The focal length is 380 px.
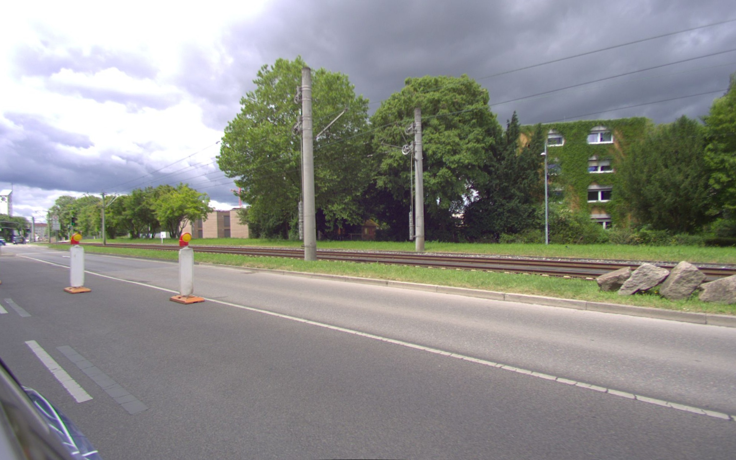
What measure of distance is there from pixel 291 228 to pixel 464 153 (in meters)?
27.2

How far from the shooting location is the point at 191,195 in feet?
178

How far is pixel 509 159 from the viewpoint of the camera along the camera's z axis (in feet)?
98.4

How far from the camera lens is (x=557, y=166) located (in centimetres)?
3246

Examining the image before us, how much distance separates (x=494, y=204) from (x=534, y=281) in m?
24.7

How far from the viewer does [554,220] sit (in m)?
28.9

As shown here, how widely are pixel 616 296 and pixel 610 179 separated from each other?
33.4m

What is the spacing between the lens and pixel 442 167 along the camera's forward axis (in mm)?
29662

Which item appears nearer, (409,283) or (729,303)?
(729,303)

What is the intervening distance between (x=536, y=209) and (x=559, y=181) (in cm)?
656

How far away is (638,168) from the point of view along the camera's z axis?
2566cm

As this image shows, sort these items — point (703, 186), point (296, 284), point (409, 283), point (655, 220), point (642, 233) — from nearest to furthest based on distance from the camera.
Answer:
point (409, 283), point (296, 284), point (703, 186), point (642, 233), point (655, 220)

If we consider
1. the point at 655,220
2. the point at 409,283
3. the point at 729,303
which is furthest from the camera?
the point at 655,220

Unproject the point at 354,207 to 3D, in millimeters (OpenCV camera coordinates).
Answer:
(-759, -1870, 34449)

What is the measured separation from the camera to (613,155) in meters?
34.6

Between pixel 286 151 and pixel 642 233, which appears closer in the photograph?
pixel 642 233

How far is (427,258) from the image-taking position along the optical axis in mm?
18647

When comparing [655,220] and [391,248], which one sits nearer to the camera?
[391,248]

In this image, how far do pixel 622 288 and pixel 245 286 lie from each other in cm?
872

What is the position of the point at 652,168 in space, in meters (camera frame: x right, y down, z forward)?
(18.88, -3.81, 24.87)

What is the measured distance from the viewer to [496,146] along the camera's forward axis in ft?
103

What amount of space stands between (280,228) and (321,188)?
16.7 meters

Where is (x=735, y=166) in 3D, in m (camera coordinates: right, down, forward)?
(21.28, -3.48, 21.84)
